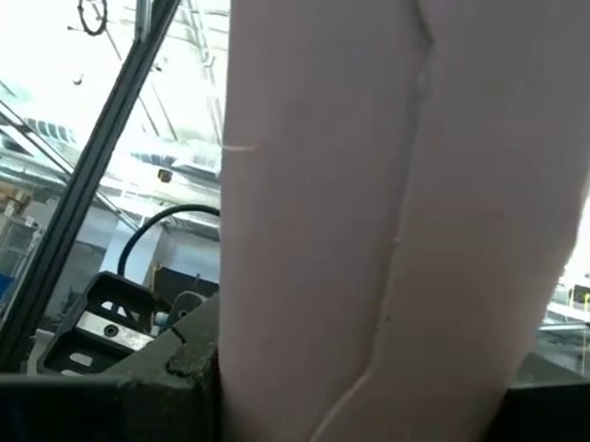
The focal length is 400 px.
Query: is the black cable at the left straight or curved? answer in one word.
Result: curved
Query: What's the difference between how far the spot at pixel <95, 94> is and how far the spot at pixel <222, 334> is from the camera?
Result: My estimate is 3.08 m.
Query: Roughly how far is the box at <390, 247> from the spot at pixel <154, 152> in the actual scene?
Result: Just about 3.75 m.
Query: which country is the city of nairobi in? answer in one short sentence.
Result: nairobi is in kenya.
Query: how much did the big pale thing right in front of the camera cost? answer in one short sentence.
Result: i can't tell its price from a photo.
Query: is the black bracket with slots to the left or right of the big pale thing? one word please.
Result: left
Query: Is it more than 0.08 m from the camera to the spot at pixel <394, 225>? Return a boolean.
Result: False
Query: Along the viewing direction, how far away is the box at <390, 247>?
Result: Maybe 0.05 m.
